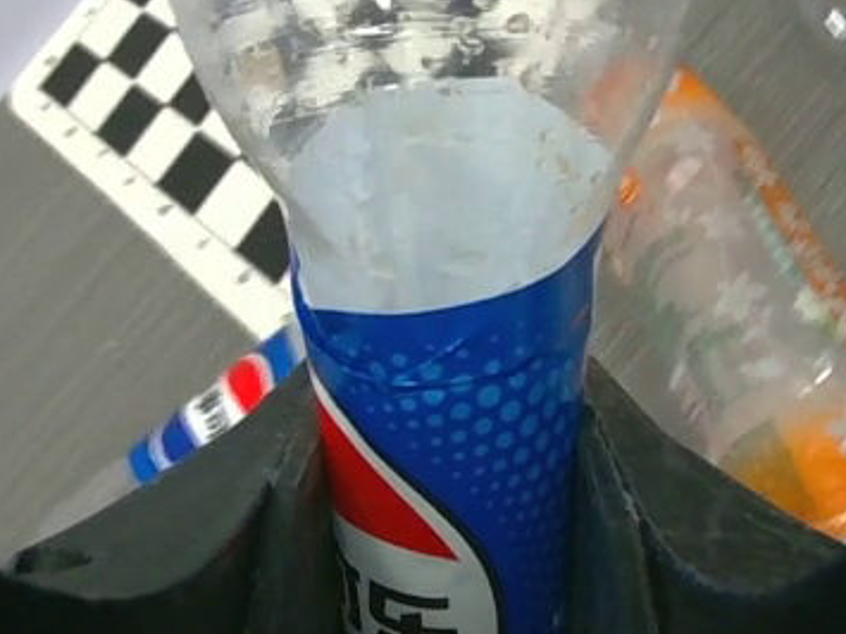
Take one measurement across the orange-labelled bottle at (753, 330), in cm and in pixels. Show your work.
Actual span ≈ 5.9 cm
Opposite edges: (669, 385), (839, 275)
Span in pixels = √((839 − 669)² + (385 − 275)²) = 202 px
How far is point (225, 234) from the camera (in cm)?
49.1
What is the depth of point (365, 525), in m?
0.109
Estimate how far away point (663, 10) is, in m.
0.094
